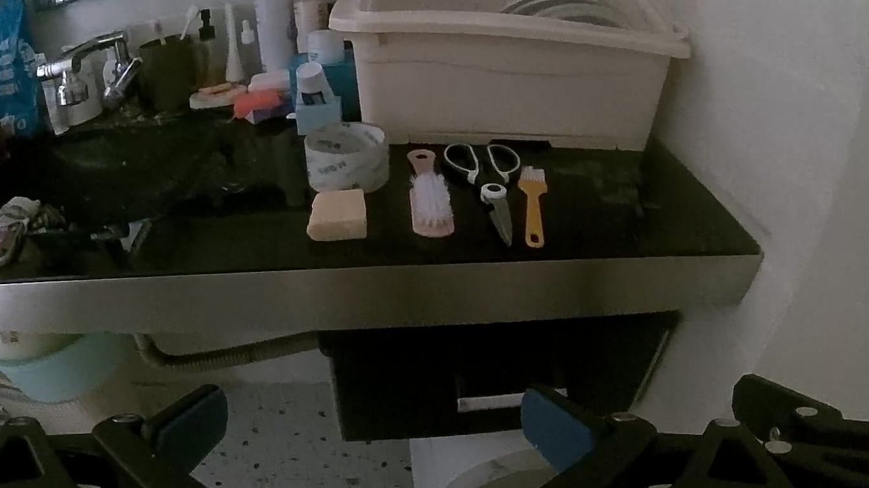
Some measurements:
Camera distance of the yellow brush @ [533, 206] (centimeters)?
42.9 cm.
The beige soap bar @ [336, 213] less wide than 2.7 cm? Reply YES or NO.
NO.
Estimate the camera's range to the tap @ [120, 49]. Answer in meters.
0.645 m.
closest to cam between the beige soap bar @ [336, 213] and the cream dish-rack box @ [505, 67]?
The beige soap bar.
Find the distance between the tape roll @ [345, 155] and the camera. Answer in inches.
16.9 in.
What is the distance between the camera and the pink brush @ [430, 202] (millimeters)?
408 mm.
